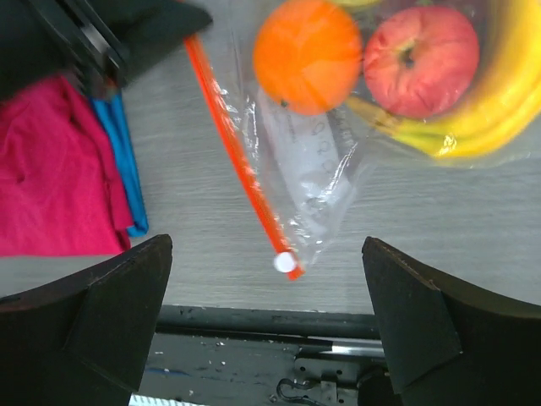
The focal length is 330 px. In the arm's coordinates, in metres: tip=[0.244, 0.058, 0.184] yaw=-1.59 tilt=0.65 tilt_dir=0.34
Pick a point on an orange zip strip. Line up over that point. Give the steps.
Orange zip strip: pixel (194, 46)
Spot straight below the gripper: (316, 176)
Gap right in the image ≈ -0.113 m
Gap up in the image ≈ 0.112 m
Image right, in the arm's axes = (cos(yaw), sin(yaw)) = (cos(-1.59), sin(-1.59)) = (-0.019, -1.000)
Image up, in the arm's axes = (-sin(yaw), cos(yaw)) = (1.000, -0.019)
Move = gap right * image right + gap up * image up = -0.113 * (-0.019, -1.000) + 0.112 * (1.000, -0.019) = (0.114, 0.111) m
Target = tip + move = (0.244, 0.058) + (0.114, 0.111) = (0.358, 0.169) m
Distance to move = sqrt(0.114^2 + 0.111^2) = 0.159 m
Lined up before moving (within 0.02 m)? 0.159 >= 0.02, so no
